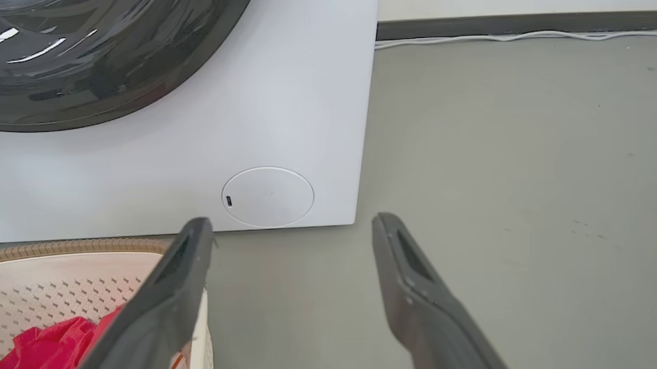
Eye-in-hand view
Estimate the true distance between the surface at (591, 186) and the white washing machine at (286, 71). roughly 53 cm
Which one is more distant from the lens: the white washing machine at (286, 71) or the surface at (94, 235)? the surface at (94, 235)
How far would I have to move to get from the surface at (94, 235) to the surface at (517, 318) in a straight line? roughly 55 cm
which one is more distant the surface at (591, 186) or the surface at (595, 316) the surface at (591, 186)
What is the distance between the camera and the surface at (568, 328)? roughly 48 cm
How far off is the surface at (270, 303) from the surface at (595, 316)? roughly 38 cm
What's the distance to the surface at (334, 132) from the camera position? roughly 44 cm
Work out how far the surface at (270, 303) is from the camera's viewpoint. roughly 49 cm
